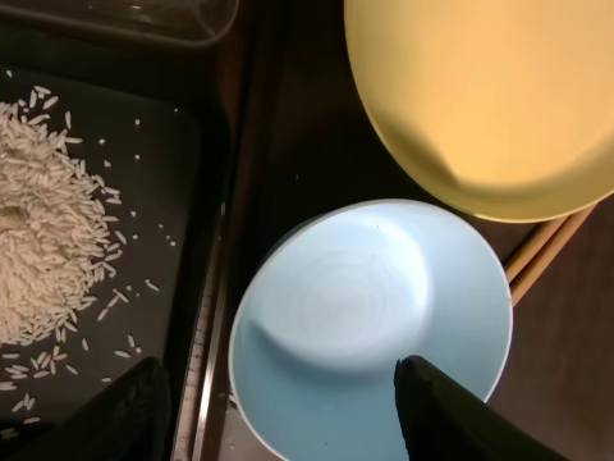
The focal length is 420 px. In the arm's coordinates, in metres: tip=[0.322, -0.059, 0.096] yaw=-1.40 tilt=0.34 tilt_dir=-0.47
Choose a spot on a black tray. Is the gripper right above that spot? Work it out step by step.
Black tray: at (169, 183)
Where the gripper would land: (243, 294)
Offset right in the picture ≈ -0.027 m
Offset up in the picture ≈ 0.037 m
Picture right, in the arm's axes = (cos(yaw), sin(yaw)) = (cos(-1.40), sin(-1.40)) = (0.170, -0.985)
Picture up, in the arm's axes = (-sin(yaw), cos(yaw)) = (0.985, 0.170)
Move = offset right * picture right + offset up * picture up = -0.027 * (0.170, -0.985) + 0.037 * (0.985, 0.170) = (0.032, 0.033) m
Target = tip + move = (0.322, -0.059) + (0.032, 0.033) = (0.354, -0.026) m
Distance to move = sqrt(0.032^2 + 0.033^2) = 0.046 m
Lined up (within 0.02 m)? 0.046 >= 0.02, so no
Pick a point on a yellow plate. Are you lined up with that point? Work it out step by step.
Yellow plate: at (522, 91)
Where the gripper would land: (243, 294)
Offset right in the picture ≈ 0.142 m
Offset up in the picture ≈ 0.082 m
Picture right, in the arm's axes = (cos(yaw), sin(yaw)) = (cos(-1.40), sin(-1.40)) = (0.170, -0.985)
Picture up, in the arm's axes = (-sin(yaw), cos(yaw)) = (0.985, 0.170)
Move = offset right * picture right + offset up * picture up = 0.142 * (0.170, -0.985) + 0.082 * (0.985, 0.170) = (0.105, -0.126) m
Target = tip + move = (0.322, -0.059) + (0.105, -0.126) = (0.427, -0.185) m
Distance to move = sqrt(0.105^2 + (-0.126)^2) = 0.164 m
Lined up (within 0.02 m)? 0.164 >= 0.02, so no
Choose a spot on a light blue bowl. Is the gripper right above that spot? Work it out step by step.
Light blue bowl: at (380, 288)
Where the gripper would land: (243, 294)
Offset right in the picture ≈ 0.073 m
Offset up in the picture ≈ -0.016 m
Picture right, in the arm's axes = (cos(yaw), sin(yaw)) = (cos(-1.40), sin(-1.40)) = (0.170, -0.985)
Picture up, in the arm's axes = (-sin(yaw), cos(yaw)) = (0.985, 0.170)
Move = offset right * picture right + offset up * picture up = 0.073 * (0.170, -0.985) + (-0.016) * (0.985, 0.170) = (-0.003, -0.075) m
Target = tip + move = (0.322, -0.059) + (-0.003, -0.075) = (0.319, -0.134) m
Distance to move = sqrt((-0.003)^2 + (-0.075)^2) = 0.075 m
Lined up (within 0.02 m)? 0.075 >= 0.02, so no
